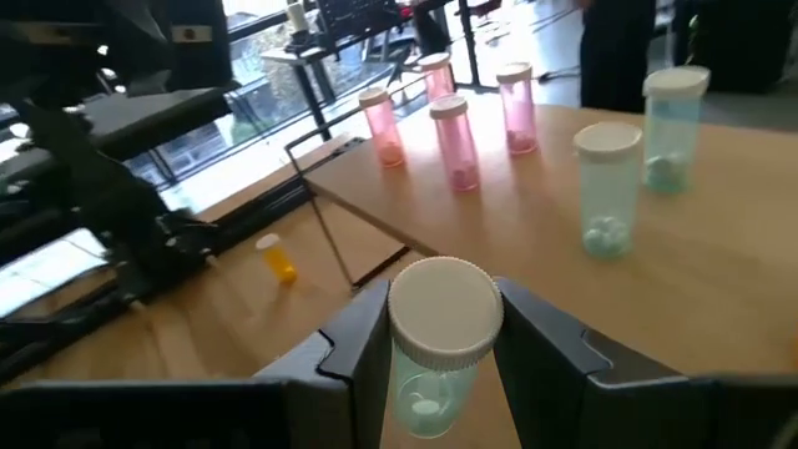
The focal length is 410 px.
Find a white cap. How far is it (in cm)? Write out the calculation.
Location: (444, 297)
Edges: (439, 256), (452, 369)
Span in the image = sqrt((452 - 439)^2 + (369 - 256)^2) = 114 px
True span ≈ 2.6 cm
Depth = focal length * true span / span in the image = 410 * 2.6 / 114 = 9.4 cm
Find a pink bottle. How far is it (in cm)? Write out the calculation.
Location: (450, 106)
Edges: (446, 97), (463, 190)
Span in the image = sqrt((463 - 446)^2 + (190 - 97)^2) = 95 px
True span ≈ 6.5 cm
Depth = focal length * true span / span in the image = 410 * 6.5 / 95 = 28.1 cm
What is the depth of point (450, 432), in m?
0.301
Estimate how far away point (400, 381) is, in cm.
10.1
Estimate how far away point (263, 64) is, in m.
3.464
